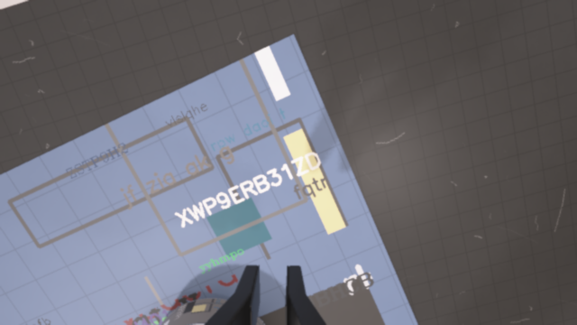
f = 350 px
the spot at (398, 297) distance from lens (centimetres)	24.7
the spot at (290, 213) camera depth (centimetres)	23.3
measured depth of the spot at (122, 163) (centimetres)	22.5
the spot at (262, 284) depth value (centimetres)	24.4
